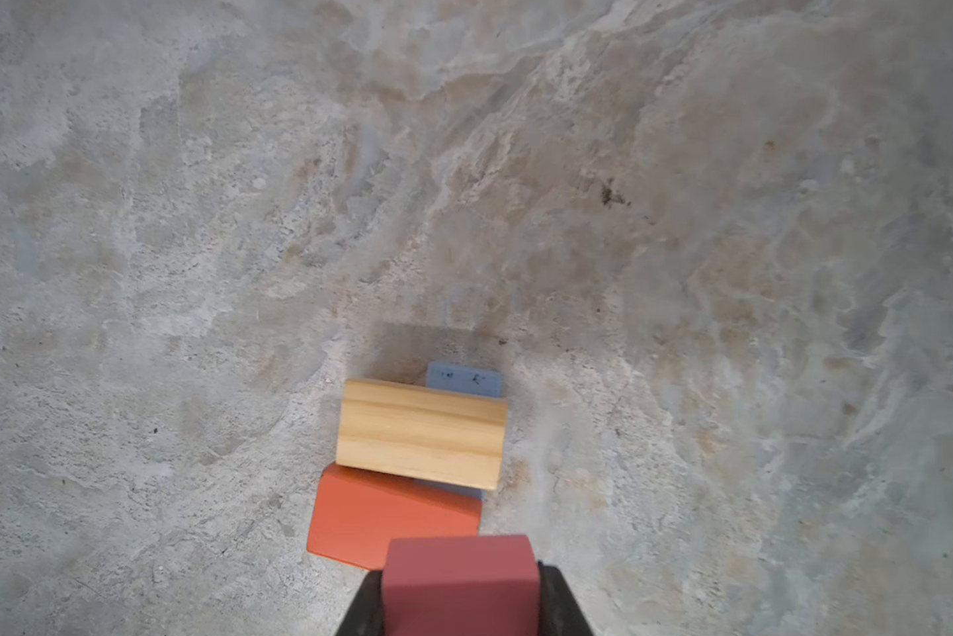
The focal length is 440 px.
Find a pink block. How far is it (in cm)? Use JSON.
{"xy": [461, 628], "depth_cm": 8.3}
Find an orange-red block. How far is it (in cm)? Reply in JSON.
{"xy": [381, 517], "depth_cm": 16.0}
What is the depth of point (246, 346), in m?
0.195
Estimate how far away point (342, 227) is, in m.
0.191
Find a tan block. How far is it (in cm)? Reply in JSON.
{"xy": [421, 433], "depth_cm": 15.9}
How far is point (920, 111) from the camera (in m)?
0.173
